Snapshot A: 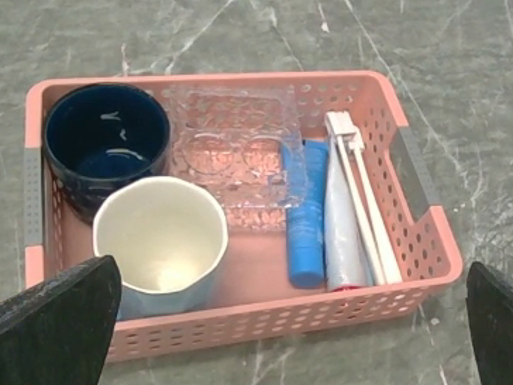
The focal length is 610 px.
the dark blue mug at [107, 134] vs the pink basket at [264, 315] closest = pink basket
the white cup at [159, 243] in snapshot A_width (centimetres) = 8
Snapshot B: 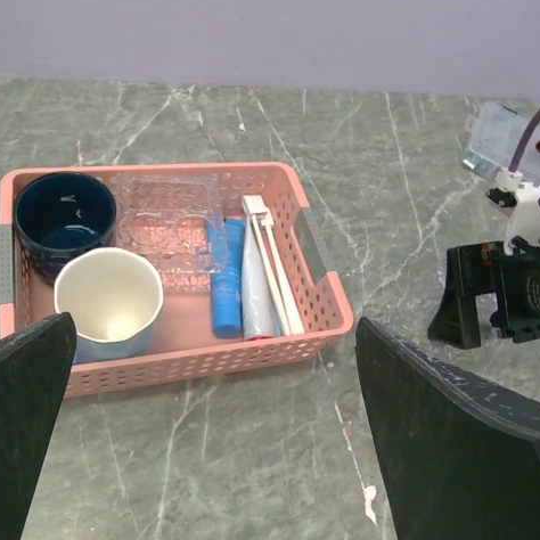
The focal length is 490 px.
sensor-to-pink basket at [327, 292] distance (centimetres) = 47
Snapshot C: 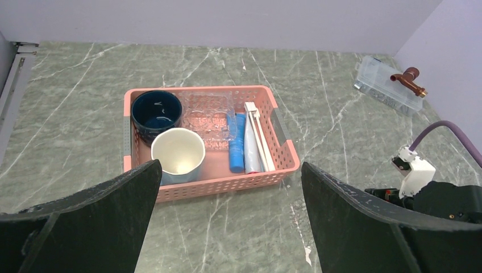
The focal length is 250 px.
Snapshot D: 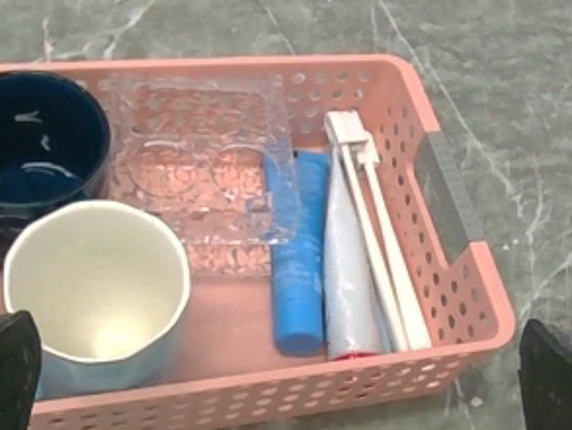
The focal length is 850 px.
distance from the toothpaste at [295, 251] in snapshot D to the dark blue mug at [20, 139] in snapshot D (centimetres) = 17
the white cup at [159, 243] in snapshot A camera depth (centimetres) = 40
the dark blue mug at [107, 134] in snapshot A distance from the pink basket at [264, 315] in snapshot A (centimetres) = 20
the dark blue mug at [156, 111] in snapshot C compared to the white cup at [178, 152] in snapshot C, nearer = white cup
